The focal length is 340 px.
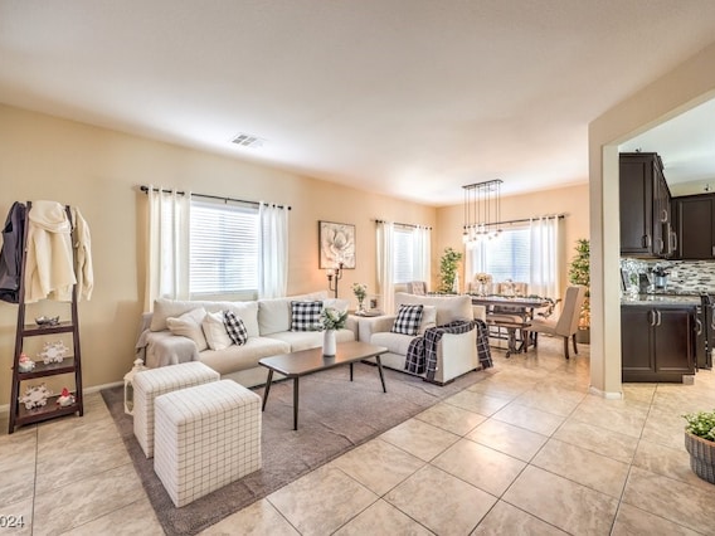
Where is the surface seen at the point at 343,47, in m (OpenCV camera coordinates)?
(-0.10, -1.45, 2.22)

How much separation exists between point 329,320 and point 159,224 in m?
2.27

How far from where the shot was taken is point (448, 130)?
3.57 m

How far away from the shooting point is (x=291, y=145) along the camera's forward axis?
398 centimetres

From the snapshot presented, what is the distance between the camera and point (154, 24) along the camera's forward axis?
6.60 ft

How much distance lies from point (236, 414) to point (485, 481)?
155 cm

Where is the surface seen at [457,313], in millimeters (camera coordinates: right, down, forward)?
(1227, 566, 4175)

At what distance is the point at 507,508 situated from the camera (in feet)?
5.95

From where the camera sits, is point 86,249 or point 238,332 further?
point 238,332

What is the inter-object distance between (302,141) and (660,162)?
4212 mm

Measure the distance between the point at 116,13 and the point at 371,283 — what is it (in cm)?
519

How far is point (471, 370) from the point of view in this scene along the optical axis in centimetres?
408

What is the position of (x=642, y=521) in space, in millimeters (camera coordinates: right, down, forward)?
(1445, 1287, 1729)

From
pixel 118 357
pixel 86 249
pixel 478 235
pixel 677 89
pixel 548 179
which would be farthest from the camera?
pixel 478 235

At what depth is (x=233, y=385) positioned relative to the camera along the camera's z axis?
2.31 m

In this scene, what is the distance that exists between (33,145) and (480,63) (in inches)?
157

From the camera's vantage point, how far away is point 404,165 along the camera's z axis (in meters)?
4.79

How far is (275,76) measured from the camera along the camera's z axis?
2563 mm

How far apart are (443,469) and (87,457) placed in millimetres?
2385

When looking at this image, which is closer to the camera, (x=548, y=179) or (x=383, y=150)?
(x=383, y=150)

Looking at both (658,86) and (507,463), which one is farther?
(658,86)

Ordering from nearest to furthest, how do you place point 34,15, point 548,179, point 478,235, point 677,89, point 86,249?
point 34,15, point 677,89, point 86,249, point 548,179, point 478,235

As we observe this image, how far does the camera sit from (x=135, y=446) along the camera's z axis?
2.43m
